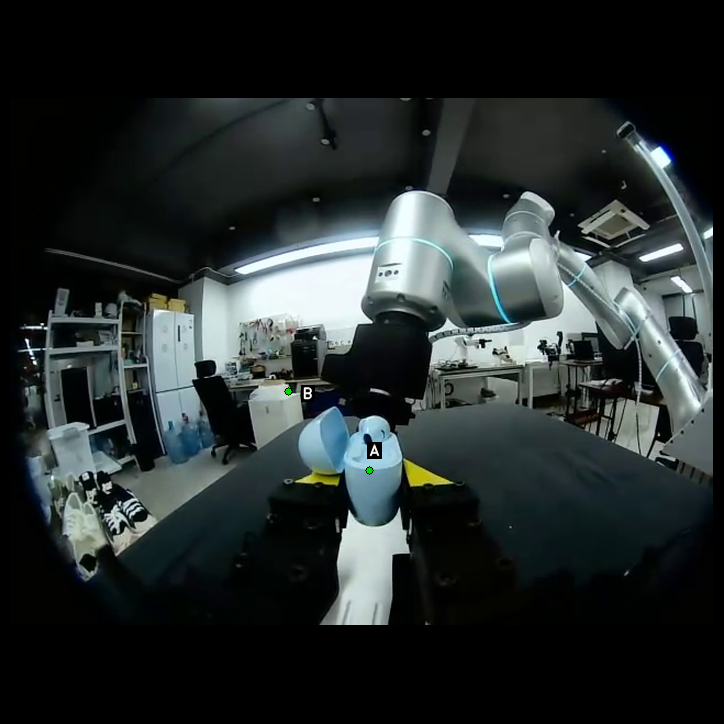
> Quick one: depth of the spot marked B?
about 2.22 metres
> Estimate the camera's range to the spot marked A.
about 0.09 metres
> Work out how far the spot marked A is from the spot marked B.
about 2.31 metres
